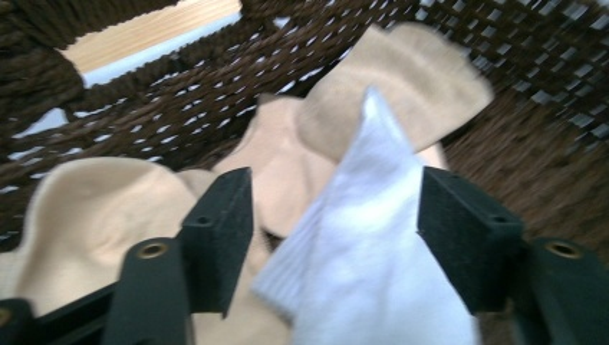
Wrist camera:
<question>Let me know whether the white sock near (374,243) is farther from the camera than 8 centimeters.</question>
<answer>Yes</answer>
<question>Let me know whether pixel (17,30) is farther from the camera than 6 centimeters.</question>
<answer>Yes</answer>
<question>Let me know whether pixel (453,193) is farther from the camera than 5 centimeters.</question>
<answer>Yes</answer>
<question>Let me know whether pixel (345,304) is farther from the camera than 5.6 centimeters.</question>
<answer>Yes</answer>
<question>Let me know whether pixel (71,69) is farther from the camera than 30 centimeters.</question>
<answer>No</answer>
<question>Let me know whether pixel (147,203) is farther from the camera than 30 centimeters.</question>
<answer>No</answer>
